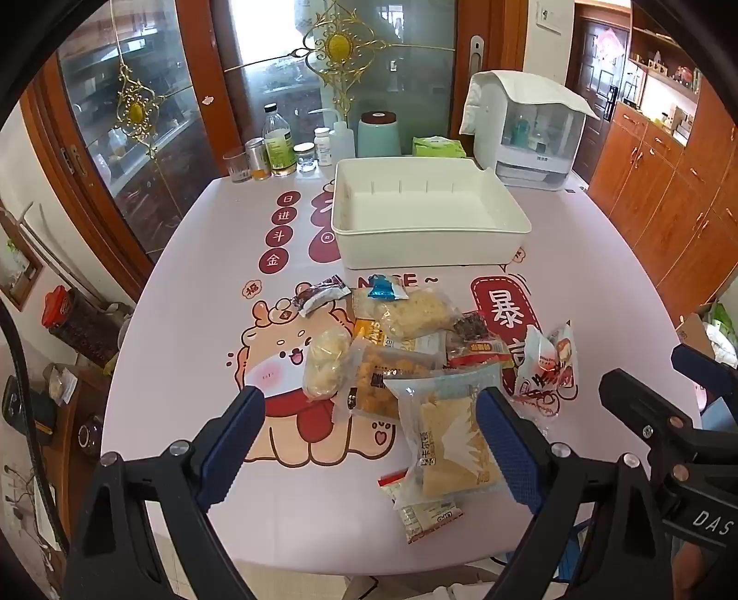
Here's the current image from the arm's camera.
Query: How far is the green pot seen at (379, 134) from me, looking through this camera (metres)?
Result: Roughly 0.566 metres.
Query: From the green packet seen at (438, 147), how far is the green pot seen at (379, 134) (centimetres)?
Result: ~14.5 centimetres
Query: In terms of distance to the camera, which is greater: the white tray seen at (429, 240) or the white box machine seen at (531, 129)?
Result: The white box machine is further away.
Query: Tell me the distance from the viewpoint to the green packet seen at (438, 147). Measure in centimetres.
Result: 58.4 centimetres or so.
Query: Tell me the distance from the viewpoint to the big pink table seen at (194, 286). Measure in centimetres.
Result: Roughly 44.7 centimetres.
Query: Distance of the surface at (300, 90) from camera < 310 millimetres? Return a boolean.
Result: false
